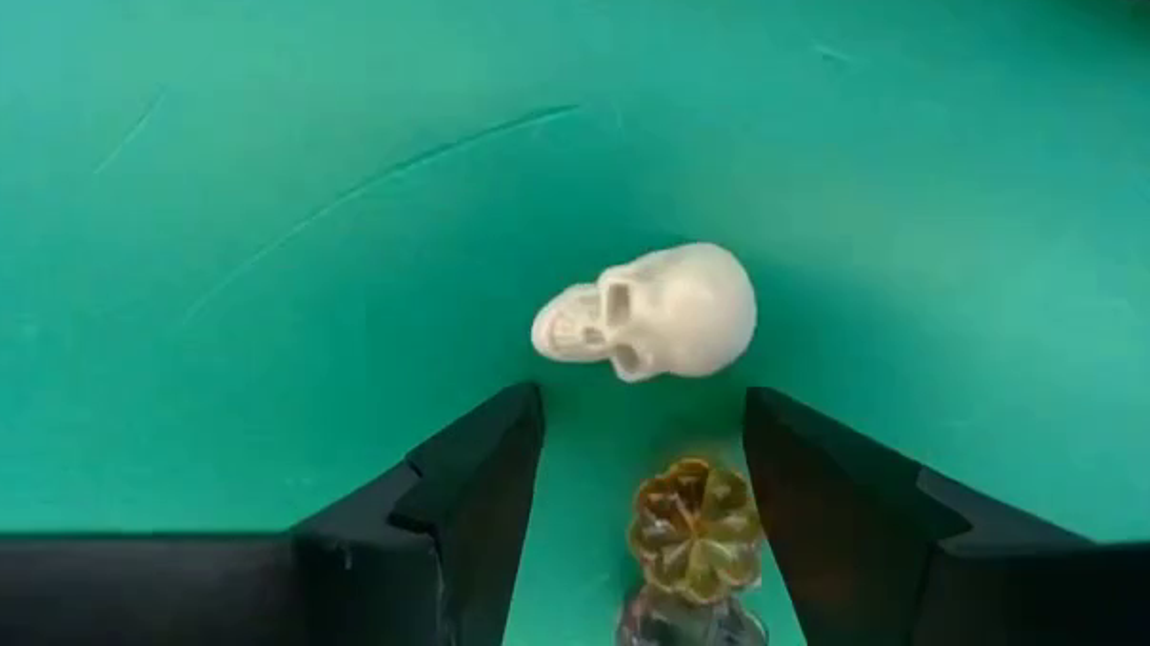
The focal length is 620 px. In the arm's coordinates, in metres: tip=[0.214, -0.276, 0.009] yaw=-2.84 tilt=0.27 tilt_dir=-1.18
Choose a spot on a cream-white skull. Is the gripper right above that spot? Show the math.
Cream-white skull: at (654, 313)
Going straight down, the gripper lands at: (644, 411)
Gap right in the picture ~ 0.001 m
Gap up in the picture ~ 0.019 m
Picture right, in the arm's axes = (cos(yaw), sin(yaw)) = (cos(-2.84), sin(-2.84)) = (-0.955, -0.297)
Picture up, in the arm's axes = (-sin(yaw), cos(yaw)) = (0.297, -0.955)
Move = gap right * picture right + gap up * picture up = 0.001 * (-0.955, -0.297) + 0.019 * (0.297, -0.955) = (0.005, -0.018) m
Target = tip + move = (0.214, -0.276) + (0.005, -0.018) = (0.219, -0.294) m
Length of the move = sqrt(0.005**2 + (-0.018)**2) = 0.019 m
Lined up (within 0.02 m)? 0.019 < 0.02, so yes
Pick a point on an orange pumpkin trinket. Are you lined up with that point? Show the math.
Orange pumpkin trinket: at (693, 524)
Going straight down, the gripper lands at: (644, 411)
Gap right in the picture ~ 0.008 m
Gap up in the picture ~ -0.017 m
Picture right, in the arm's axes = (cos(yaw), sin(yaw)) = (cos(-2.84), sin(-2.84)) = (-0.955, -0.297)
Picture up, in the arm's axes = (-sin(yaw), cos(yaw)) = (0.297, -0.955)
Move = gap right * picture right + gap up * picture up = 0.008 * (-0.955, -0.297) + (-0.017) * (0.297, -0.955) = (-0.013, 0.014) m
Target = tip + move = (0.214, -0.276) + (-0.013, 0.014) = (0.201, -0.262) m
Length of the move = sqrt((-0.013)**2 + 0.014**2) = 0.019 m
Lined up (within 0.02 m)? 0.019 < 0.02, so yes
